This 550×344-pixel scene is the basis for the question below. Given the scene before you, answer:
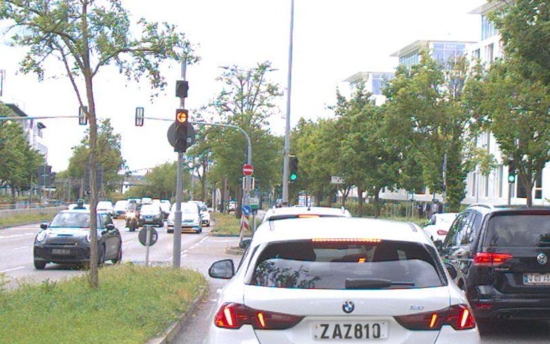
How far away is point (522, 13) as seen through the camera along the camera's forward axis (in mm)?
31363

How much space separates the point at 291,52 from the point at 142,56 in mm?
23083

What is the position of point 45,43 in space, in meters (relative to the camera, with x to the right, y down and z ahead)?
(-3.23, -1.71, 15.48)

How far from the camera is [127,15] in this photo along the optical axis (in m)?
15.9

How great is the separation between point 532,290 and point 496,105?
27.0 m

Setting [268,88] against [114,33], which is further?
[268,88]

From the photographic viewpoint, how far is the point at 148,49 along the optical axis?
16313 millimetres

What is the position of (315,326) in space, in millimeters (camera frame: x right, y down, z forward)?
(243, 898, 6558)

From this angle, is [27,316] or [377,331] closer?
[377,331]

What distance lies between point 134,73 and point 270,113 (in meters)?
62.9

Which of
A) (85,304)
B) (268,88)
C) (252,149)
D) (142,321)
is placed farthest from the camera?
(268,88)

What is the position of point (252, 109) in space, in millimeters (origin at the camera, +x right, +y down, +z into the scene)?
(-1413, -3674, 67320)

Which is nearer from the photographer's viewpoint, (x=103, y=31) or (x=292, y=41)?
(x=103, y=31)

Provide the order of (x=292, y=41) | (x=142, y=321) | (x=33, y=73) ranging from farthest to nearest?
(x=292, y=41), (x=33, y=73), (x=142, y=321)

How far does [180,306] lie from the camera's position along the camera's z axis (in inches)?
587

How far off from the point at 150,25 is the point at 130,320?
5003mm

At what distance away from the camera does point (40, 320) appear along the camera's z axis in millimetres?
12293

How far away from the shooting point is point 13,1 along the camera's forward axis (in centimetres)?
1610

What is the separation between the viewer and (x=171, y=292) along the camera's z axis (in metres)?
16.0

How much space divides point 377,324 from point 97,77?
33.7ft

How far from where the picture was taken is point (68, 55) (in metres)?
16.3

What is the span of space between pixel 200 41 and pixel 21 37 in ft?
9.85

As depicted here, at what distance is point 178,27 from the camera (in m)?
16.2
